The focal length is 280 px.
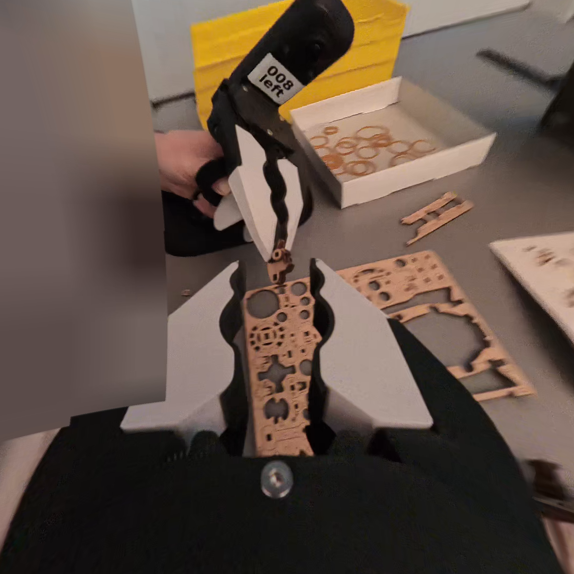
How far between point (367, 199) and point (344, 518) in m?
0.308

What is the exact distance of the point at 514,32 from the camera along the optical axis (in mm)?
503

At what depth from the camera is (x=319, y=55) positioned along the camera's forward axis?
0.666 feet

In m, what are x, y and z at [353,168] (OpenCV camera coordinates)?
(0.082, -0.148, 0.347)

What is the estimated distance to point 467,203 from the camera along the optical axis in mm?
284

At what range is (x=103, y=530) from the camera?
0.044 metres

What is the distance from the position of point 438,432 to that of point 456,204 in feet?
0.964

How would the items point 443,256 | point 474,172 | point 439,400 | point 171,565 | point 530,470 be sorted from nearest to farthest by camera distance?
point 171,565
point 439,400
point 530,470
point 443,256
point 474,172

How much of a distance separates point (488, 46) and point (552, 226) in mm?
441

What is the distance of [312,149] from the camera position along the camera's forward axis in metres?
0.334

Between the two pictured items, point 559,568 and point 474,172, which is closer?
point 559,568

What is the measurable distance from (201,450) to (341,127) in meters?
0.449

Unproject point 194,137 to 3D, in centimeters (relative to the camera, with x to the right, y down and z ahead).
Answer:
(-8.2, -13.2, 24.1)

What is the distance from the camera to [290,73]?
0.716ft

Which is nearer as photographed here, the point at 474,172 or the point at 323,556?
the point at 323,556

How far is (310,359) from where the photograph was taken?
0.217 meters

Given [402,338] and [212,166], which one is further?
[212,166]

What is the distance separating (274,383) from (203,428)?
0.154 meters

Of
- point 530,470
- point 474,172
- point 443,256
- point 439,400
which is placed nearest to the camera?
point 439,400

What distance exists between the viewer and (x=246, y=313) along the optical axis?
250mm

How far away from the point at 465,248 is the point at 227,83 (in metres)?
0.247

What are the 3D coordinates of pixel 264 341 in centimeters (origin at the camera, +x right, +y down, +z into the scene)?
(-1.9, 4.6, 23.2)

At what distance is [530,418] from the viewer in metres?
0.179
